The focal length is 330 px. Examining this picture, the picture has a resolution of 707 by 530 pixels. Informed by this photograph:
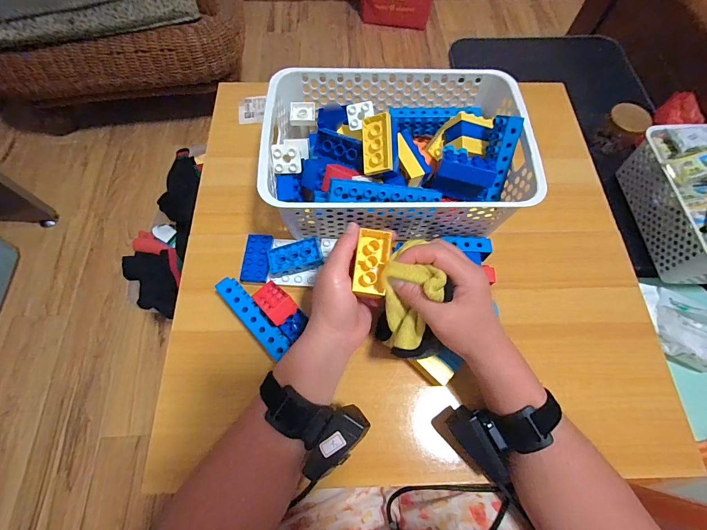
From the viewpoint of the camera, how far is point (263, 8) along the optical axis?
4.922 feet

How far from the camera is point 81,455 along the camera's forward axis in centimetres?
77.3

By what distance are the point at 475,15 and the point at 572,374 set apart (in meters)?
1.750

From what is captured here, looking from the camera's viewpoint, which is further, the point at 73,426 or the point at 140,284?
the point at 73,426

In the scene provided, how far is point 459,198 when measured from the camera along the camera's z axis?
0.421 meters

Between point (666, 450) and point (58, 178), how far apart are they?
1.554 meters

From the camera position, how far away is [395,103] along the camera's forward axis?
460mm

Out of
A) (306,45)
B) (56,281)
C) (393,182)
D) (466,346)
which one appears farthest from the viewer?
(306,45)

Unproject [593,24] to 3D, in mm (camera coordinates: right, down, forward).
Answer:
(734, -734, 1020)

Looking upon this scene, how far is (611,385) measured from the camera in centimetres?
39.3

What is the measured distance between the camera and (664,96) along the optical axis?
0.846 meters

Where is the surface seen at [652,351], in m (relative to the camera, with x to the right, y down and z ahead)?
(0.365, 0.105, 0.407)

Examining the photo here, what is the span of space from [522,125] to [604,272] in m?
0.227

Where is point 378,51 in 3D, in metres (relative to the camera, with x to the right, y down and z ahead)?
(0.105, -0.898, 1.403)

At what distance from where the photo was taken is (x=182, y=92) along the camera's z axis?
3.302 feet

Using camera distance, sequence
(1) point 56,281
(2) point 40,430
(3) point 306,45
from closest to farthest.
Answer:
1. (2) point 40,430
2. (1) point 56,281
3. (3) point 306,45

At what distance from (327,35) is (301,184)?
4.487 feet

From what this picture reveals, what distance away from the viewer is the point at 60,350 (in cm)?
85.9

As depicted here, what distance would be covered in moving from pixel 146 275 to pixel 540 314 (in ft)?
2.291

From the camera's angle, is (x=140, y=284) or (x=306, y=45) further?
(x=306, y=45)

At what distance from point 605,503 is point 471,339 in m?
0.175

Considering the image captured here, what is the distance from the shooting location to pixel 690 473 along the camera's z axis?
1.193 feet

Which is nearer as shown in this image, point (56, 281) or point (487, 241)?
point (487, 241)
